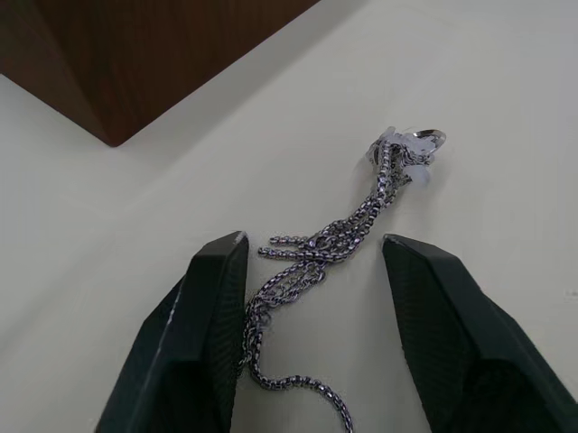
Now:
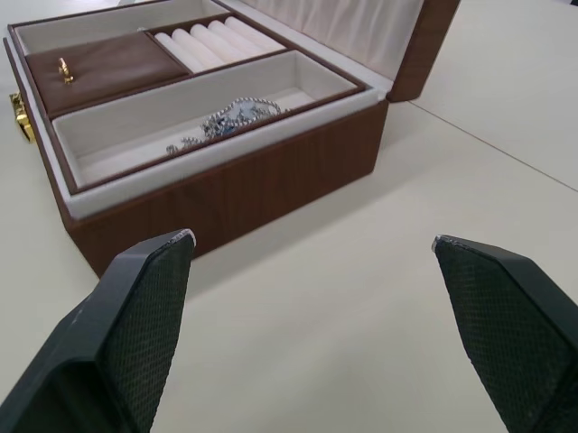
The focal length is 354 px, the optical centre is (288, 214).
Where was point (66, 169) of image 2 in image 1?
out of view
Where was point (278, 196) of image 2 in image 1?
out of view
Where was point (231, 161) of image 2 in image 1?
out of view
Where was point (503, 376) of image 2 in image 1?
on the gripper
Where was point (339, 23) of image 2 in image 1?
out of view
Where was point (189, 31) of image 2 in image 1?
out of view
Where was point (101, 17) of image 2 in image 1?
out of view
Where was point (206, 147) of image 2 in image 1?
out of view
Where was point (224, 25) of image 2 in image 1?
out of view
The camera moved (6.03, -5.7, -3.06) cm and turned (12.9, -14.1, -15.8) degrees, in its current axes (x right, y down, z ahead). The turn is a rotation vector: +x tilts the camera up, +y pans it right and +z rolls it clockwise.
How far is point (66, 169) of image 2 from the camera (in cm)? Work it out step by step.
Same point in image 1: out of view, so can't triangulate
Depth ≈ 13.8 cm
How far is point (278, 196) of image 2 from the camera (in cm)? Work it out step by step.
Same point in image 1: out of view, so can't triangulate
Depth ≈ 18.6 cm
